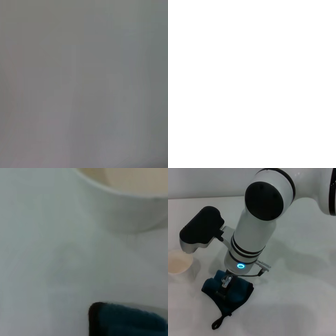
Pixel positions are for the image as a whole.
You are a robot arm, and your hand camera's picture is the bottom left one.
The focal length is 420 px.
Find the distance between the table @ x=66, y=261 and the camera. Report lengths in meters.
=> I'd estimate 0.227 meters.
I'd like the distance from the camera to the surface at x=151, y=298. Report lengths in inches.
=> Looks like 8.8 inches.
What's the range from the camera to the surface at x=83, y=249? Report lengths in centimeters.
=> 22.8 centimeters, roughly.
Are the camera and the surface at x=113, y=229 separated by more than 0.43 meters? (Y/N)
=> N
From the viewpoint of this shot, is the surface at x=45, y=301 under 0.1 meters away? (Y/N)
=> N
